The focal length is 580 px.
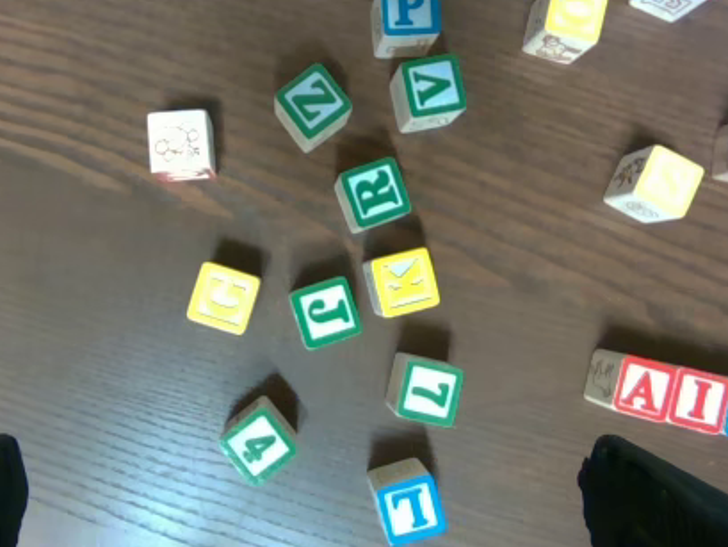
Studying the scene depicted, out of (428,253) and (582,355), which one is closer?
(428,253)

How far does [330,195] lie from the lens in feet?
1.056

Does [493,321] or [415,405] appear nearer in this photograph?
[415,405]

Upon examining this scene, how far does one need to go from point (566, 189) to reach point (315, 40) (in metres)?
0.165

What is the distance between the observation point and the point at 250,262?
31.5cm

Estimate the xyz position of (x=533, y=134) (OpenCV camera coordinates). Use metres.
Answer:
(0.095, -0.079, 0.339)

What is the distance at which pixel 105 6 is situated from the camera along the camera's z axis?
1.002ft

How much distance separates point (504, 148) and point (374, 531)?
8.89 inches

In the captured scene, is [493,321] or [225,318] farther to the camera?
[493,321]

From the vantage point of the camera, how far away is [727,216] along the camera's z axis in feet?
1.166

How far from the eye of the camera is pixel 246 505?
31.2cm

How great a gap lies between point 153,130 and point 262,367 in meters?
0.137

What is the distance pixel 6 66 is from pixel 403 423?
0.296 metres

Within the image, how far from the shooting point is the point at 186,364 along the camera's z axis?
309mm

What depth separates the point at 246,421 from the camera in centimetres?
28.4

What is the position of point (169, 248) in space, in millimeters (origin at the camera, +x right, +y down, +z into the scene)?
(-107, -14, 308)

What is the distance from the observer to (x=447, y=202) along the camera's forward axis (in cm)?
33.1

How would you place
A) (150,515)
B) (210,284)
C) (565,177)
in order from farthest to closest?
(565,177) → (150,515) → (210,284)

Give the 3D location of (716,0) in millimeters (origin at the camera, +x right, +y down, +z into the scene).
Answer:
(204, -159, 357)

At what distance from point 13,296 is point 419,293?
0.715 ft

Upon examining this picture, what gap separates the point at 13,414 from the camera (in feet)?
0.966

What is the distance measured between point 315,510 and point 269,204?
0.560 ft

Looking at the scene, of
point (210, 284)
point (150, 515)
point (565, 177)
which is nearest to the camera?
point (210, 284)
